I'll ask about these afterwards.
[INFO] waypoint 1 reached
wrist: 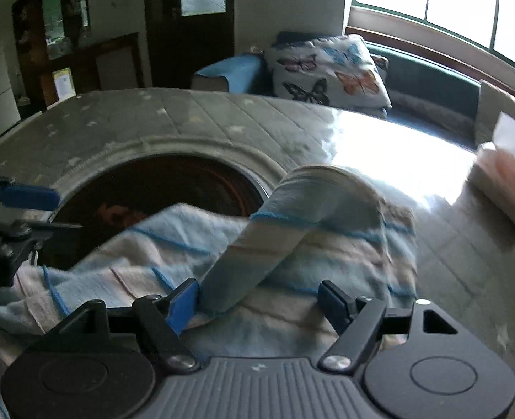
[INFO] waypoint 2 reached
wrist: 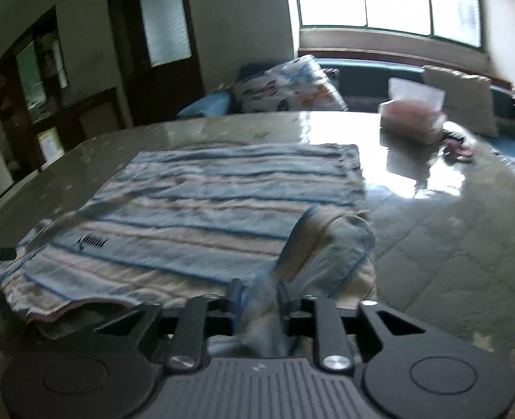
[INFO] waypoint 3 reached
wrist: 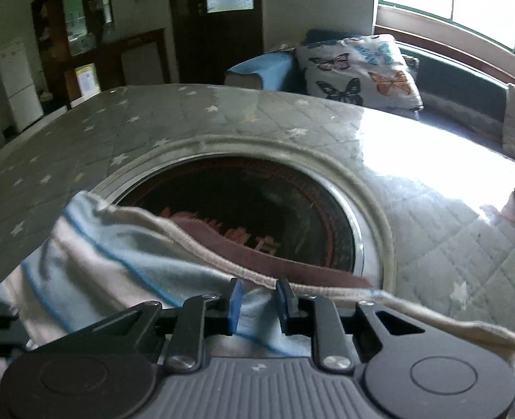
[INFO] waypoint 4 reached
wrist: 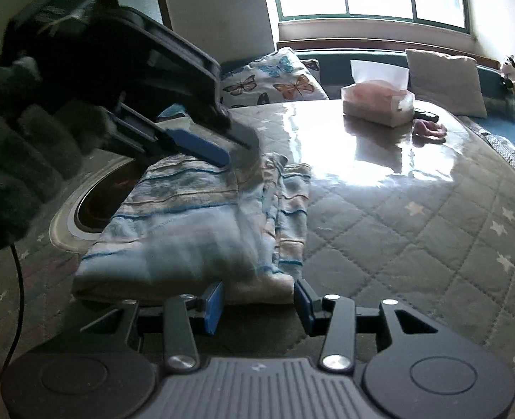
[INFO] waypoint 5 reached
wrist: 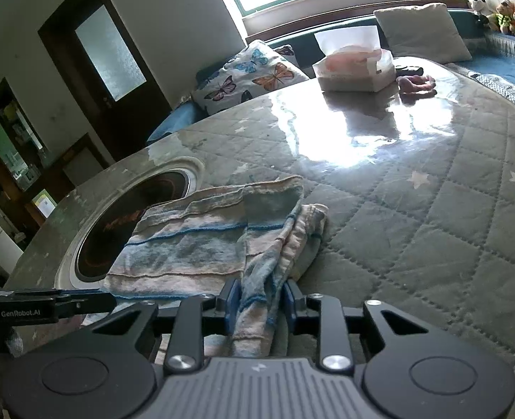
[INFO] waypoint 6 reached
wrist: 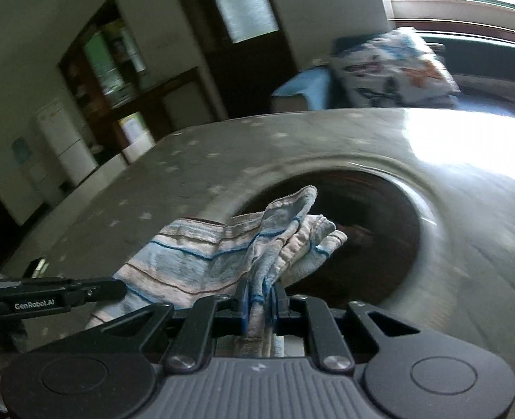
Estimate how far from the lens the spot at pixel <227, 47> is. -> About 86.2 inches.
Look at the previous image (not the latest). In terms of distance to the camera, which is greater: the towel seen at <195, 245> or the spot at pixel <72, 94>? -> The spot at pixel <72, 94>.
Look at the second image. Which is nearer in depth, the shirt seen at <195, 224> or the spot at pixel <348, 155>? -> The shirt seen at <195, 224>.
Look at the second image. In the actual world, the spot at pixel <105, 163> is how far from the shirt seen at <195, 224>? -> About 15.2 inches.
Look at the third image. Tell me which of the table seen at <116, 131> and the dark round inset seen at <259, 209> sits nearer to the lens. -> The dark round inset.
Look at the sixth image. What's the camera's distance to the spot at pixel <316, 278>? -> About 8.9 inches.
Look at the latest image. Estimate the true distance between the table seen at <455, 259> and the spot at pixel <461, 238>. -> About 1.1 inches.
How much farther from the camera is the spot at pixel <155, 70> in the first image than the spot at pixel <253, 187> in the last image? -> 67.5 inches.
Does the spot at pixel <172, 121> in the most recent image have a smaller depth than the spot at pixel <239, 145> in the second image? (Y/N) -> N.
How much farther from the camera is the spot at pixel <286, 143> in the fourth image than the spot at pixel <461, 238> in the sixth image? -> 8.5 inches.
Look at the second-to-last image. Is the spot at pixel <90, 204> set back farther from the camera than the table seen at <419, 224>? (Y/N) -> Y.
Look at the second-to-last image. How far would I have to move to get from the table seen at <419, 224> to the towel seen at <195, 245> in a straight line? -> About 6.7 inches.
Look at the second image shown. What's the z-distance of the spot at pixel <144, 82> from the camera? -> About 91.8 inches.
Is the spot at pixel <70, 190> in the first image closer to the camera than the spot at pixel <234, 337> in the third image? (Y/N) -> N.
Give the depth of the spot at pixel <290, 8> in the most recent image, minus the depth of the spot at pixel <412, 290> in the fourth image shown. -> 53.3 inches.
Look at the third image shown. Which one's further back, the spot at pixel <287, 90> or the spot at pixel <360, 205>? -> The spot at pixel <287, 90>.
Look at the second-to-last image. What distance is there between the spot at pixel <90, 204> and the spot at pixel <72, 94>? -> About 89.7 inches.
